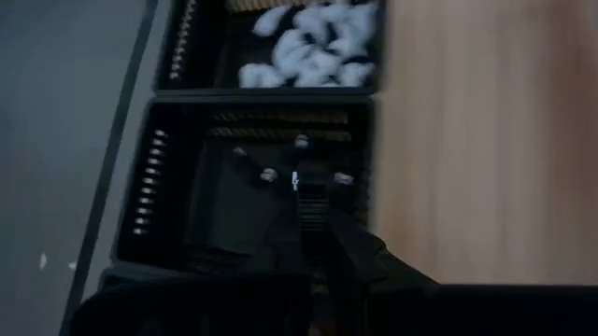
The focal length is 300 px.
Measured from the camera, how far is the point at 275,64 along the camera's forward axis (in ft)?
0.748

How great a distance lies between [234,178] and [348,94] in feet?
0.365

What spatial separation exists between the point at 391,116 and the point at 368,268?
163 mm

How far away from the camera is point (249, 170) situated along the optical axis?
230 millimetres

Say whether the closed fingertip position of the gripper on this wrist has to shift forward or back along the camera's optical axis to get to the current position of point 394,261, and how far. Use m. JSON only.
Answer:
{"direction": "back", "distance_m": 0.041}

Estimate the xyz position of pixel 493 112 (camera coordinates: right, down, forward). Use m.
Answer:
(0.123, -0.037, 0.191)

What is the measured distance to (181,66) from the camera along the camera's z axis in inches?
8.77

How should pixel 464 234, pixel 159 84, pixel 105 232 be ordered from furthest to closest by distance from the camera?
pixel 105 232
pixel 159 84
pixel 464 234

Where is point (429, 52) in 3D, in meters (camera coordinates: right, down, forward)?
(0.090, -0.083, 0.211)

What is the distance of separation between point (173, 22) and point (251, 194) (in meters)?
0.138

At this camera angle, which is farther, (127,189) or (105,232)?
(105,232)

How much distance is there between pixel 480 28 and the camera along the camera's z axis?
0.670ft

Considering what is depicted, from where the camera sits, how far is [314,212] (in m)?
0.098

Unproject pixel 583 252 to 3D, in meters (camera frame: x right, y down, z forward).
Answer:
(0.155, 0.045, 0.164)

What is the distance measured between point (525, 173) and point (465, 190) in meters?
0.035

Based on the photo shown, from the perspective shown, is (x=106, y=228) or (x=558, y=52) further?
(x=106, y=228)

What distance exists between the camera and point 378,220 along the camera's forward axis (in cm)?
19.7

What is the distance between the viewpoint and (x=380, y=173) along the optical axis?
0.203 metres

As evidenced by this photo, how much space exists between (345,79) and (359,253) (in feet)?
0.498

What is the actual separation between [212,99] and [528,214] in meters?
0.202

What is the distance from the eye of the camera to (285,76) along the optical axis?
0.216 m

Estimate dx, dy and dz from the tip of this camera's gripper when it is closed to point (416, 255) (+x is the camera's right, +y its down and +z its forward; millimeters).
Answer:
(61, 33, 77)

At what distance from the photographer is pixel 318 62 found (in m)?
0.212

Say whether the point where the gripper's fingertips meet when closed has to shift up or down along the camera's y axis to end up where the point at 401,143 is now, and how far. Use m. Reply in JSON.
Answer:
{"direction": "up", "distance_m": 0.038}

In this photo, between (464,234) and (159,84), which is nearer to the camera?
(464,234)

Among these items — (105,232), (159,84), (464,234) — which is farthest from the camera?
(105,232)

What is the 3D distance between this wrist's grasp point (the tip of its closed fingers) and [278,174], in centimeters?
11.7
